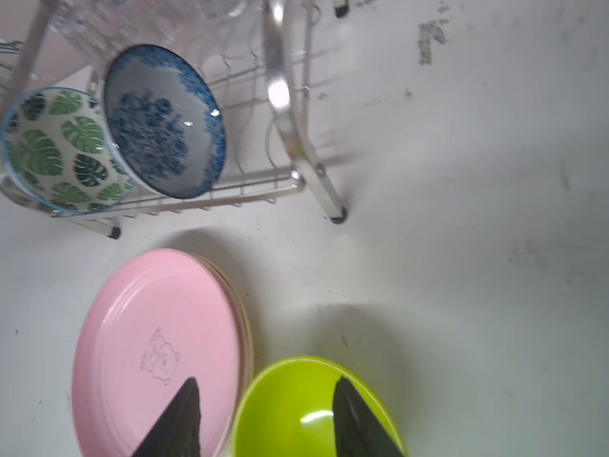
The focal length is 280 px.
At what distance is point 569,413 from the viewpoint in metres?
0.188

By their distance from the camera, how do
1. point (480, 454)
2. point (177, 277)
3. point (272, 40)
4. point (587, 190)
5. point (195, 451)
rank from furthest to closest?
point (177, 277) → point (587, 190) → point (480, 454) → point (272, 40) → point (195, 451)

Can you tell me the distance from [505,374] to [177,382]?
25.4 cm

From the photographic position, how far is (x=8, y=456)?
31.6cm

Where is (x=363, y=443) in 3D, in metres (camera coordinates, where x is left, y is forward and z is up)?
(-0.014, 0.069, -0.048)

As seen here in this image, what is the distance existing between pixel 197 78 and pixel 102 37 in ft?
0.464

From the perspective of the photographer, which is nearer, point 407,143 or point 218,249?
point 407,143

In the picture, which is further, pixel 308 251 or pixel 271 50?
pixel 308 251

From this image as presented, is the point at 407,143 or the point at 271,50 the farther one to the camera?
the point at 407,143

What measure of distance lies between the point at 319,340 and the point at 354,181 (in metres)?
0.136

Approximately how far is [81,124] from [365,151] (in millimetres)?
312

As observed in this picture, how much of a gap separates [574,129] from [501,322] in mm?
140

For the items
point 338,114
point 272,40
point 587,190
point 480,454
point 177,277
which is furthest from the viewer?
point 338,114

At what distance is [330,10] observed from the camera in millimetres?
335

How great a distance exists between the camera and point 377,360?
0.733ft

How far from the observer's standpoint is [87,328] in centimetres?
26.7

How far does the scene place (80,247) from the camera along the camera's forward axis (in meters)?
0.377

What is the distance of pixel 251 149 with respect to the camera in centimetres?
31.8

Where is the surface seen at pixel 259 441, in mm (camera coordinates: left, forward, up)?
(31, 186, -136)

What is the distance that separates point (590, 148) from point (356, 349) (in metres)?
0.210

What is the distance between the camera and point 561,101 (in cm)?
23.6

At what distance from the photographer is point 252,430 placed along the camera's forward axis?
0.183m

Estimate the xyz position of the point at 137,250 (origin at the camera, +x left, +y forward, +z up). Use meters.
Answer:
(0.217, 0.335, -0.026)
